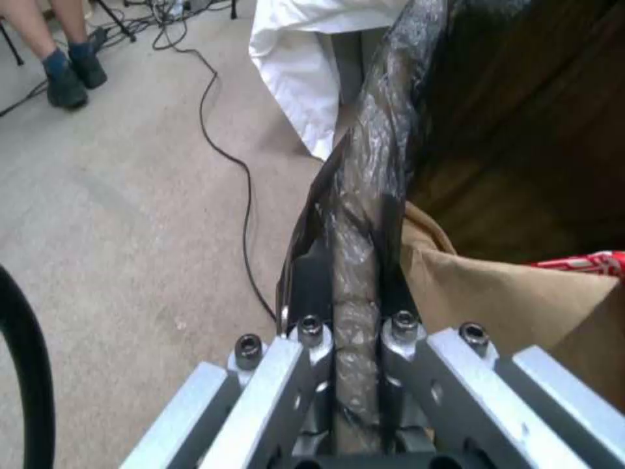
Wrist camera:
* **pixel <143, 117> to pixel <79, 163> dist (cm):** 24.0
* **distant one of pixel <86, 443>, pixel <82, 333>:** pixel <82, 333>
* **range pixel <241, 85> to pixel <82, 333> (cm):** 79.2
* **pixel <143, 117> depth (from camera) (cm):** 116.2
